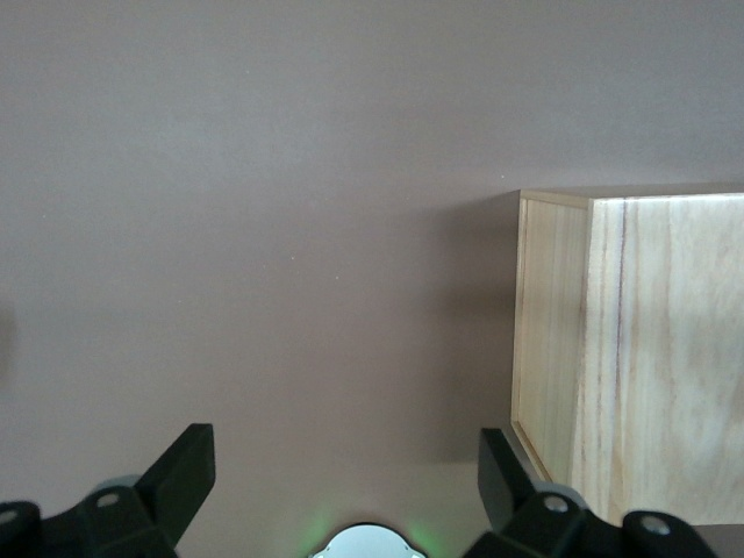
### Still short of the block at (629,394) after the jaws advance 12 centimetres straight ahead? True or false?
True.

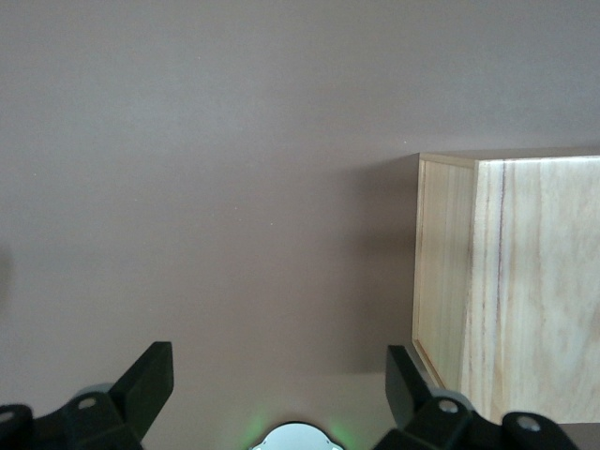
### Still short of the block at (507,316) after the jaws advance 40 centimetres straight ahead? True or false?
False.

